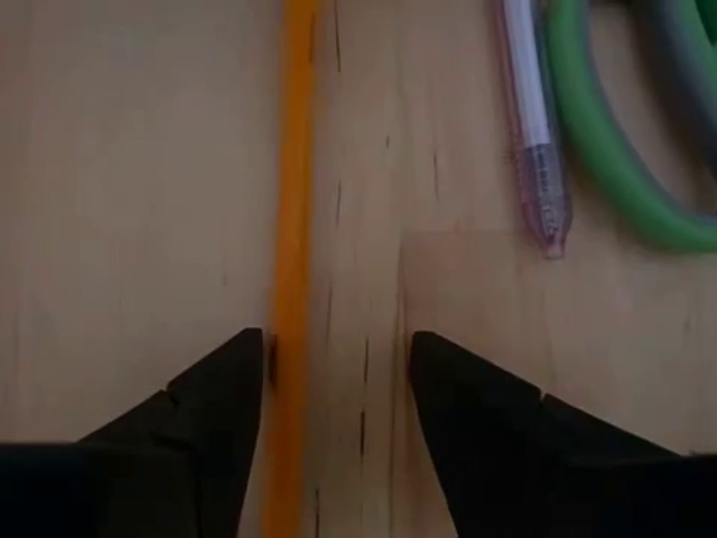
1. Considering only the image's vertical axis, to reach the orange pencil @ (x=290, y=307), which way does the green-handled scissors @ (x=714, y=57) need to move?
down
2. Which horizontal direction in the frame should the gripper slide to line up with the orange pencil @ (x=290, y=307)?
left
3. Which way must the orange pencil @ (x=290, y=307) move to reach the green-handled scissors @ (x=714, y=57), left or right?
right
4. Would the gripper fingertips undershoot the green-handled scissors @ (x=714, y=57) given a forward move of 1 cm?
yes
